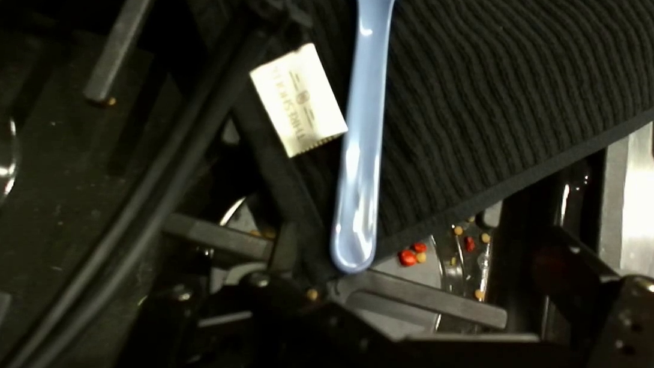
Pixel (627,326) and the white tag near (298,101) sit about 13.7 centimeters from each other.
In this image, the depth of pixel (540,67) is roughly 20.7 centimeters.
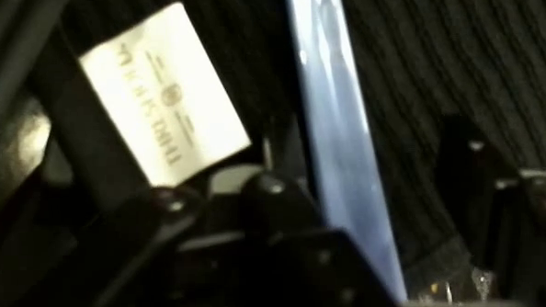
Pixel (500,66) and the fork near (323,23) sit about 5.3 centimeters from each other.
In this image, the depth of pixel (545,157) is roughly 19.1 centimeters.
